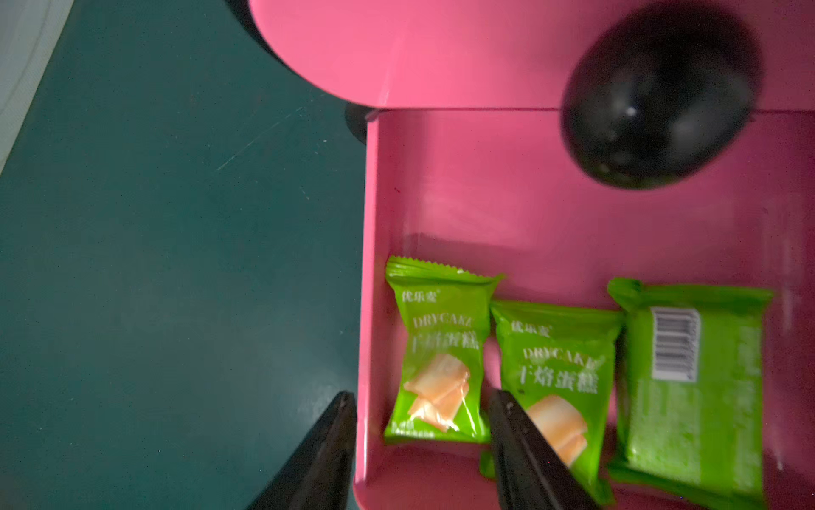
Question: How far must you still advance to be level with the pink bottom drawer at x=485, y=199, in mm?
Answer: 80 millimetres

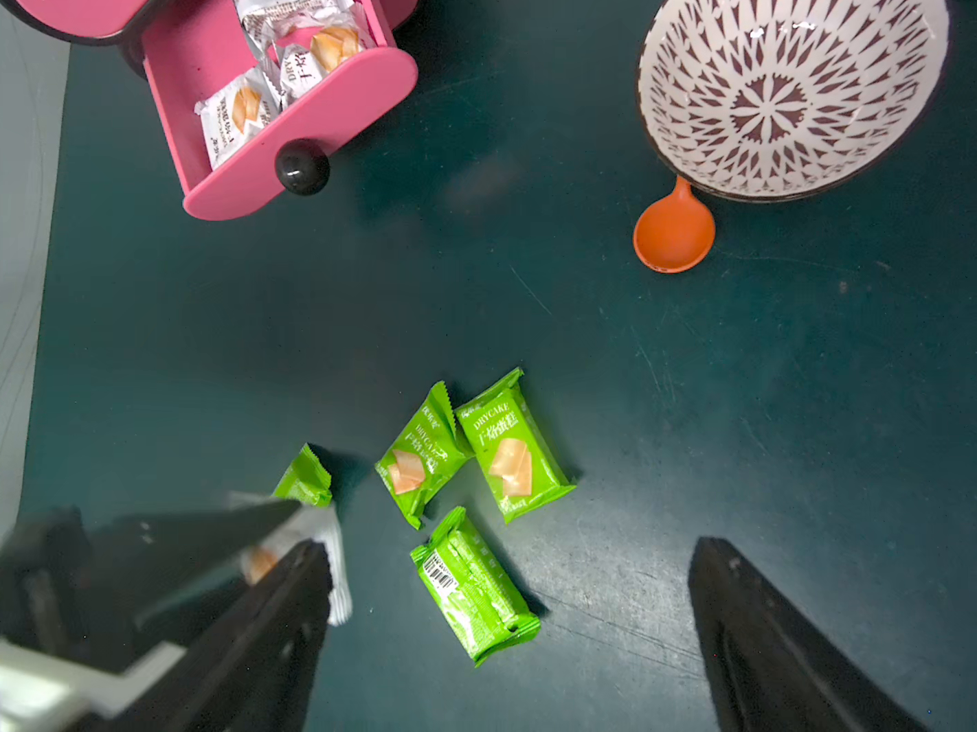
Question: How far must you still advance to be level with the patterned bowl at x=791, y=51, in mm?
Answer: 195 millimetres

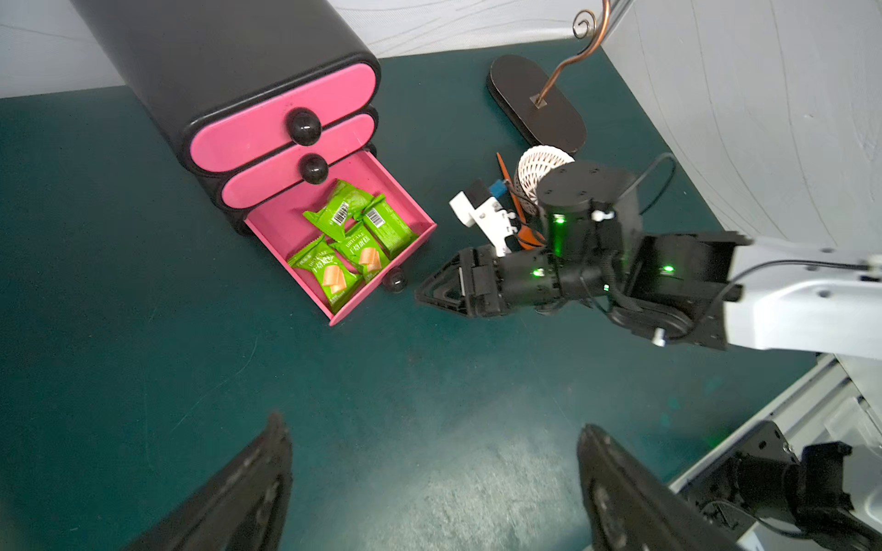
Question: How far must you still advance to be level with the btm drawer at x=285, y=224, in mm?
Answer: 297 millimetres

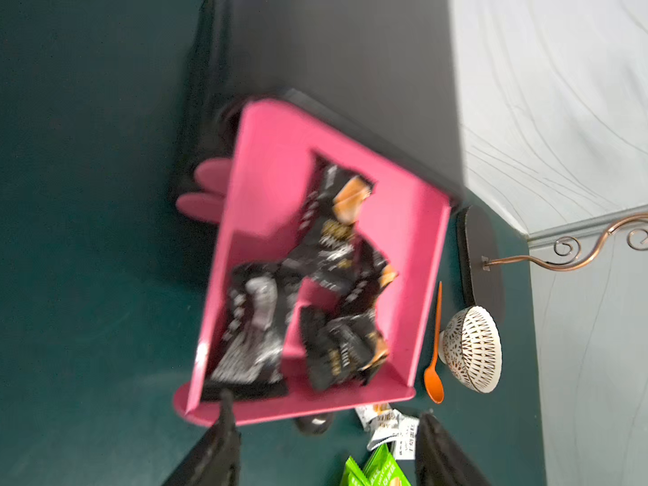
Question: How far must you still advance to be level with the pink drawer at x=271, y=186, in mm?
Answer: 125 millimetres

